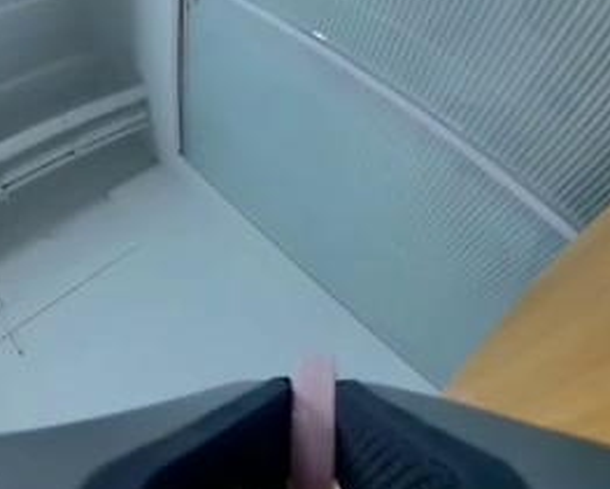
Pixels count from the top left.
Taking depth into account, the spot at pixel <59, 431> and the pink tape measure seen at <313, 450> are seven centimetres apart.
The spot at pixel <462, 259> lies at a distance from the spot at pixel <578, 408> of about eighty-four centimetres.
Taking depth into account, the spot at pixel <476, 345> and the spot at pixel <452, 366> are twenty-three centimetres apart.
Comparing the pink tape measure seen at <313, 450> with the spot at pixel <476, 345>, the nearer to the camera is the pink tape measure seen at <313, 450>.
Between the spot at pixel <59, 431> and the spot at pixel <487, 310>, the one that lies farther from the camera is the spot at pixel <487, 310>.
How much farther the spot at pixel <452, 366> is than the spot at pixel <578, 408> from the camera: one hundred fifteen centimetres.
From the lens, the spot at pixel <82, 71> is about one hundred ninety-six centimetres away.
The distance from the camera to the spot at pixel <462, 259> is one hundred twelve centimetres.
